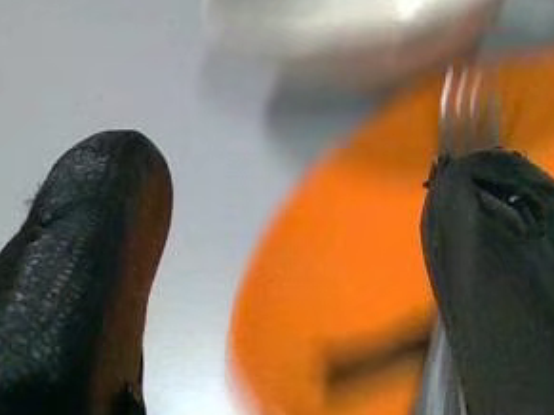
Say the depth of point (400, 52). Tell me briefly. Around 13.2 inches.
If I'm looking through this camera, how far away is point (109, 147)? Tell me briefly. Looks like 3.6 inches.
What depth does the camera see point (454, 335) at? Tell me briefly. 3.8 inches.
